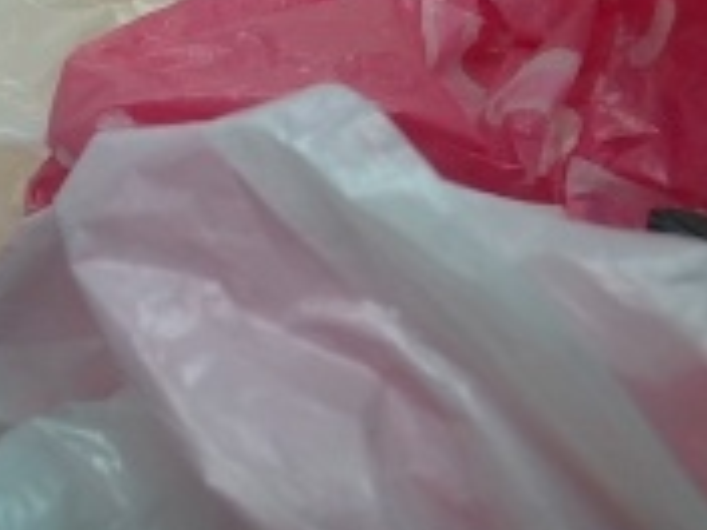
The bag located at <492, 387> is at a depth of 6.7 centimeters.
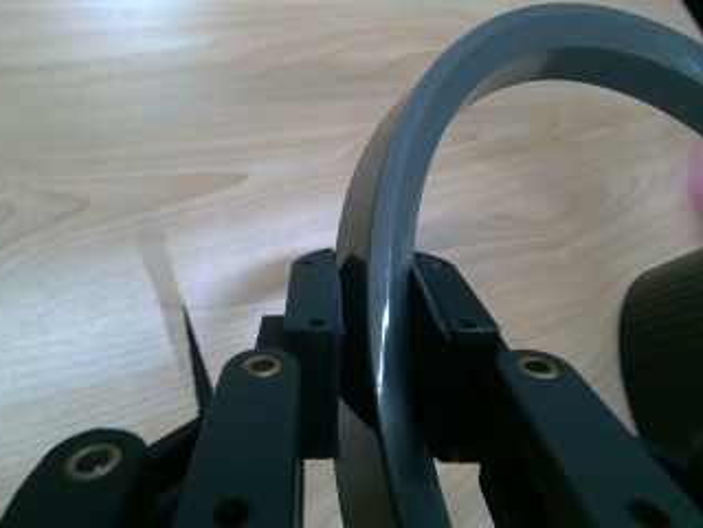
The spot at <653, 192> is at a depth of 41.6 centimeters.
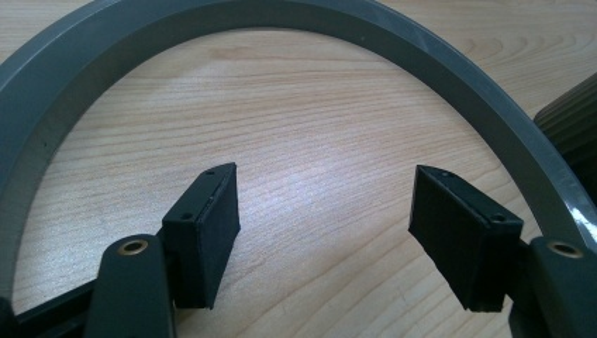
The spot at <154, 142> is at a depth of 10.9 centimeters.
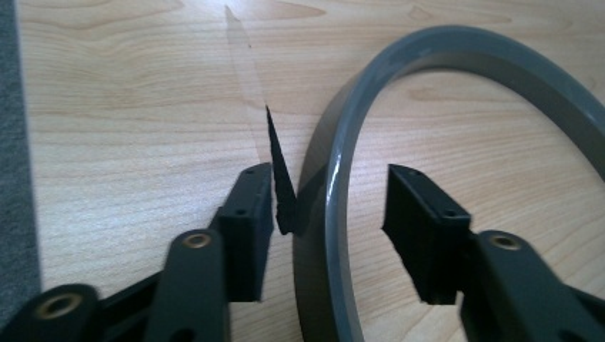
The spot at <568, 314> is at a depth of 4.9 centimeters.
